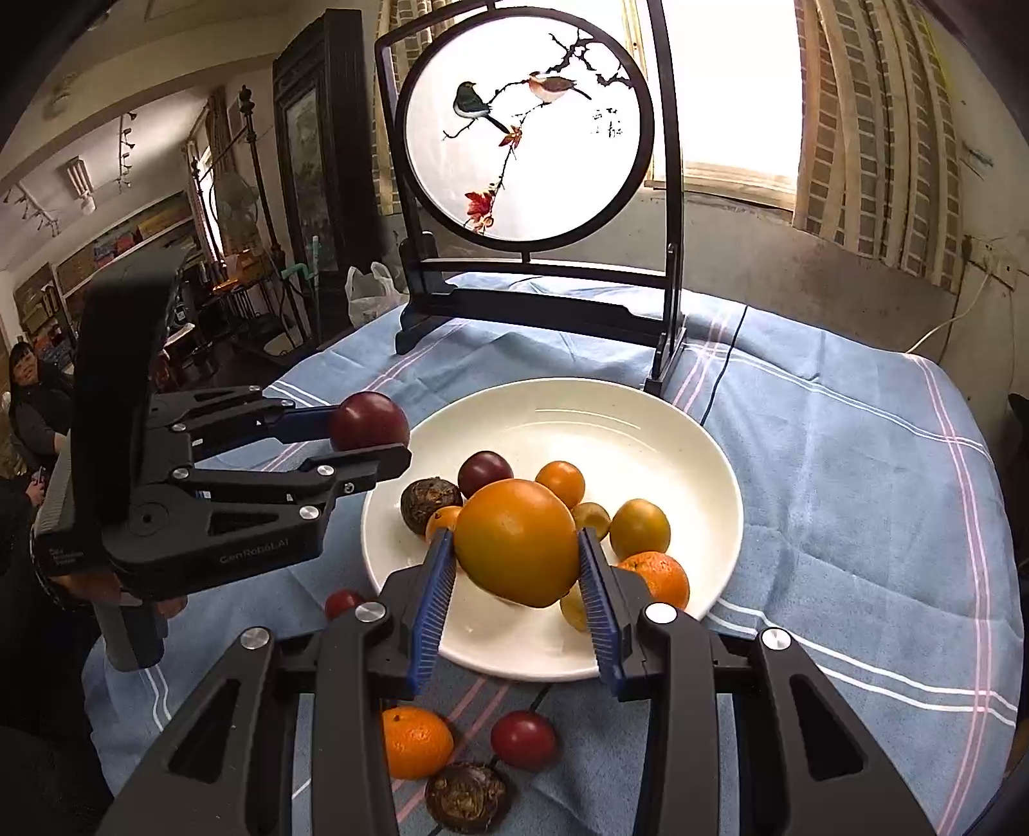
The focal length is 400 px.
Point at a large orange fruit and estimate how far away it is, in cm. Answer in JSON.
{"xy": [518, 543], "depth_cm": 10.5}
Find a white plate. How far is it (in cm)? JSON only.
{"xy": [642, 418], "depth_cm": 31.5}
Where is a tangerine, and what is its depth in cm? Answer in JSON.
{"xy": [414, 739], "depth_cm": 14.0}
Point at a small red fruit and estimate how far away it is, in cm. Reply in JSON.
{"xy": [522, 739], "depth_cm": 14.5}
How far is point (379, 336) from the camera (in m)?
0.55
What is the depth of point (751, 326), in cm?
46.2
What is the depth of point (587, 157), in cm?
31.6
